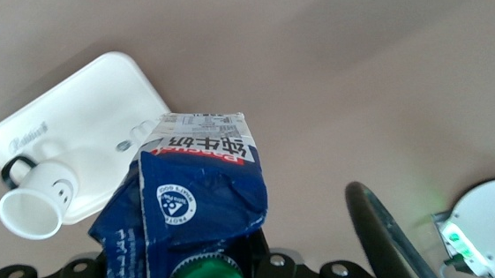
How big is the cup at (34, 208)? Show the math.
True span ~ 12.1 cm
Edges: (29, 239), (42, 161)
Apparent span = sqrt((42 - 29)**2 + (239 - 161)**2) = 79 px
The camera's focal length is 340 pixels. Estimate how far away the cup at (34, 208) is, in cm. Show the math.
Distance from the camera = focal length * true span / apparent span = 340 * 12.1 / 79 = 52.1 cm
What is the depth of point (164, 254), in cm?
12.1
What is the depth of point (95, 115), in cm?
53.9
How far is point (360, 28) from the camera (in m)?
0.476
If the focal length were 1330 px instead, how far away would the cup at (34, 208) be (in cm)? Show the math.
Distance from the camera = focal length * true span / apparent span = 1330 * 12.1 / 79 = 203.7 cm
